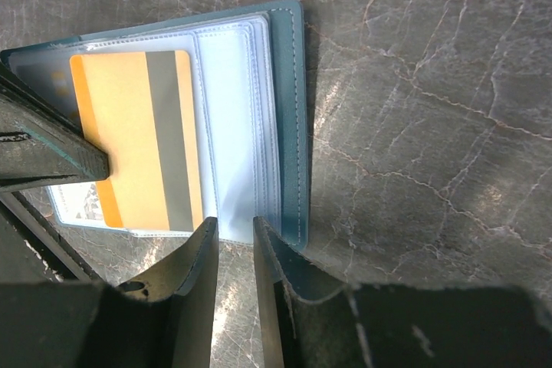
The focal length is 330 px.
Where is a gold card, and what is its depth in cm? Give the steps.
Pixel: (123, 131)
Edges: (129, 52), (145, 229)
Apparent size = √((145 − 129)² + (229 − 52)²) = 178 px
Actual size ≈ 8.5 cm
Depth = focal length × actual size ÷ apparent size = 330 × 8.5 ÷ 178 = 15.8 cm
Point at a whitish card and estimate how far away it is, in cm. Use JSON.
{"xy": [78, 208], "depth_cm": 19.2}
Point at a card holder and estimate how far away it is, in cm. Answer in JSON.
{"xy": [287, 115], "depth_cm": 13.7}
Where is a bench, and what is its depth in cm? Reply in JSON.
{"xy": [438, 153], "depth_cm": 11.7}
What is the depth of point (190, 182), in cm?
15.8
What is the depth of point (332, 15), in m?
0.13
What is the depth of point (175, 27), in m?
0.14
